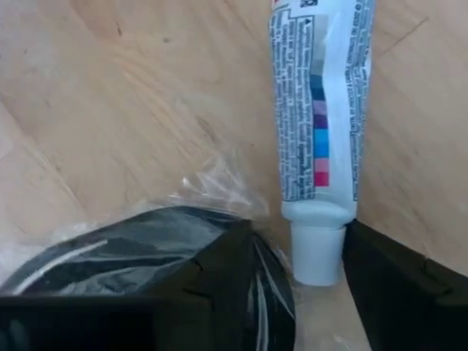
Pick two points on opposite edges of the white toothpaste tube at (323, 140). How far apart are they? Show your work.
Physical size ≈ 2.1 cm
Edges: (278, 138), (362, 143)
Apparent size = √((362 − 278)² + (143 − 138)²) = 84 px
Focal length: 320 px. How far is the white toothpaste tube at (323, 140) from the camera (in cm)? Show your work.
Depth = focal length × physical size / apparent size = 320 × 2.1 / 84 = 8.0 cm
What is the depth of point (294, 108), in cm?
7.9
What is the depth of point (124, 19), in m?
0.108
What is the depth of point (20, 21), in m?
0.116
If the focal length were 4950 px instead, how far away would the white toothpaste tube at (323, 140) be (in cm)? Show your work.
Depth = focal length × physical size / apparent size = 4950 × 2.1 / 84 = 123.8 cm
